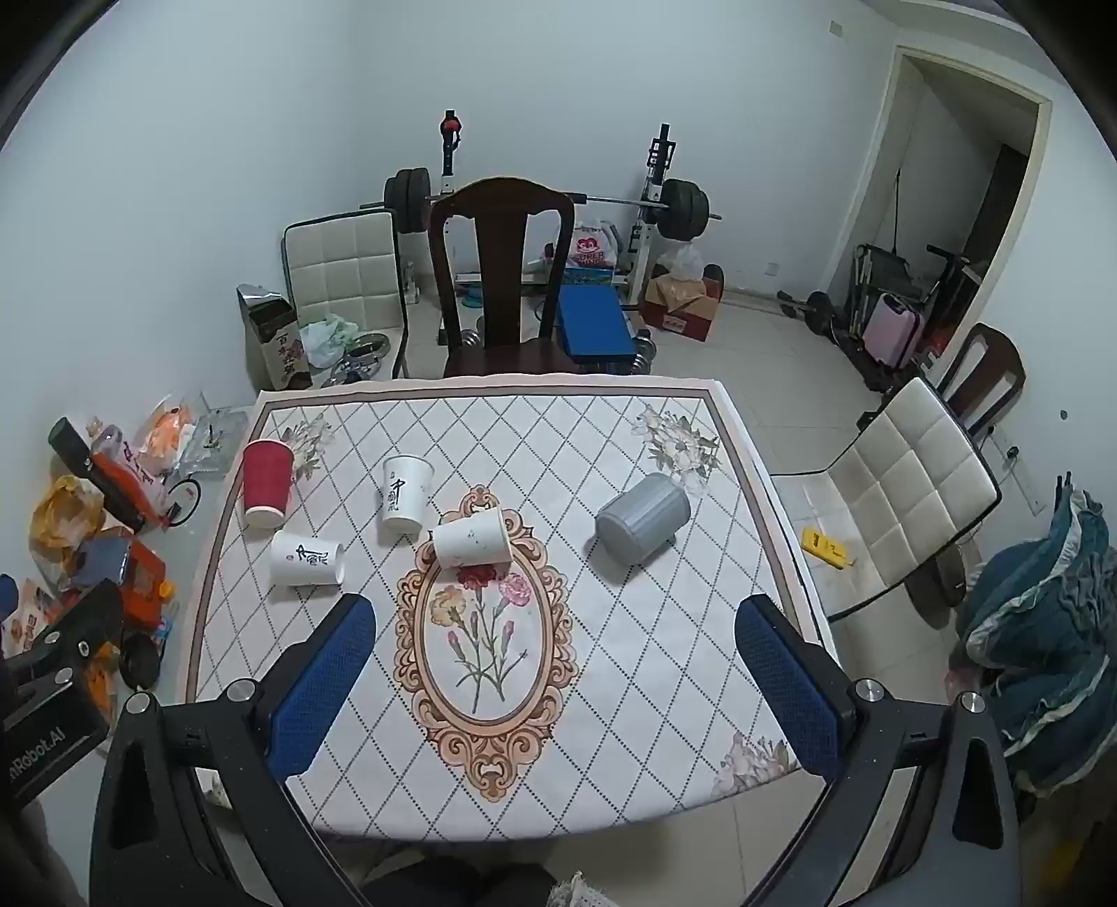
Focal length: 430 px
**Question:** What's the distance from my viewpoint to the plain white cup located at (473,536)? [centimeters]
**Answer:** About 49.4 centimeters from the camera.

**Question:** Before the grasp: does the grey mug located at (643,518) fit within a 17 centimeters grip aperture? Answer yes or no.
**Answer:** Yes.

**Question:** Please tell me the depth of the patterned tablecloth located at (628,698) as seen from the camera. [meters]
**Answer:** It's roughly 0.446 meters from the lens.

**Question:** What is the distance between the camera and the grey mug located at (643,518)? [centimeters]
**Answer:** Its depth is about 50.9 centimeters.

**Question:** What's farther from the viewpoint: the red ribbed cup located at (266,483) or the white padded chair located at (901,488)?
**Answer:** The white padded chair is more distant.

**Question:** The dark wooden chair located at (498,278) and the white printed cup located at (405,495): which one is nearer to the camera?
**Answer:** The white printed cup is closer to the camera.

